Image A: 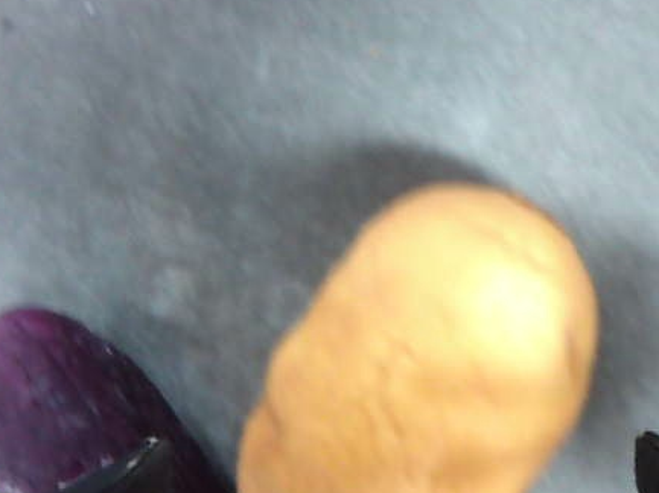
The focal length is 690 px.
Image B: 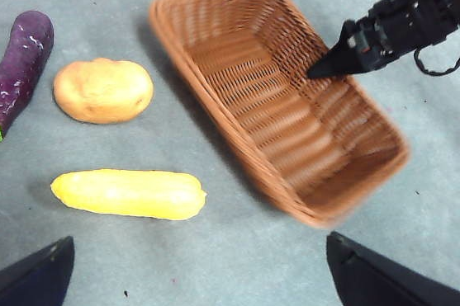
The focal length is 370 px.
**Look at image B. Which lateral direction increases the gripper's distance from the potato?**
right

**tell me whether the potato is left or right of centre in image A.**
right

